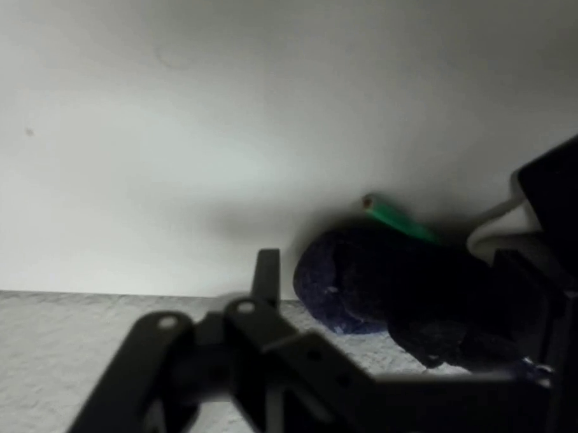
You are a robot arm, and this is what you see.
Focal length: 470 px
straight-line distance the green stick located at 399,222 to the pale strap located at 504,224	42 mm
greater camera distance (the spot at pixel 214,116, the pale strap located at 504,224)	The pale strap located at 504,224
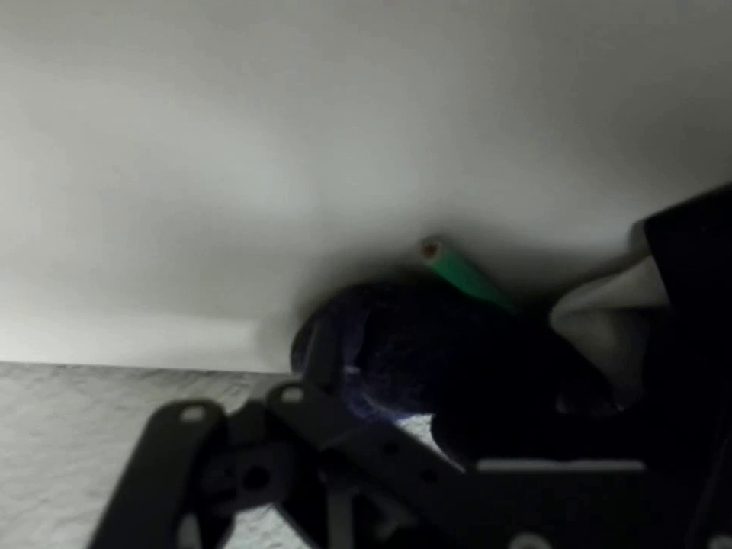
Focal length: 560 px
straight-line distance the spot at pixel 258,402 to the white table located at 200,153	54 mm
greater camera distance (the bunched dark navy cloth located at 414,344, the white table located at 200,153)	The bunched dark navy cloth
